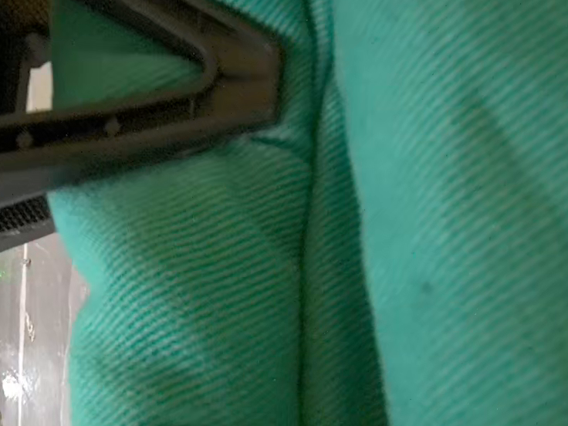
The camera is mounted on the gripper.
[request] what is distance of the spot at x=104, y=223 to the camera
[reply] The camera is 0.081 m from the spot at x=104, y=223.
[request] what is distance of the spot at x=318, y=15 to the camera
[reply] The camera is 0.095 m from the spot at x=318, y=15.
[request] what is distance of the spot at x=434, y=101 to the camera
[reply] The camera is 0.071 m from the spot at x=434, y=101.
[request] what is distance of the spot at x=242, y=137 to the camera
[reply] The camera is 0.090 m from the spot at x=242, y=137.
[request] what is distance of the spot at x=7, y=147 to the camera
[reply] The camera is 0.076 m from the spot at x=7, y=147.
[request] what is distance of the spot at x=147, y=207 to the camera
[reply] The camera is 0.083 m from the spot at x=147, y=207.
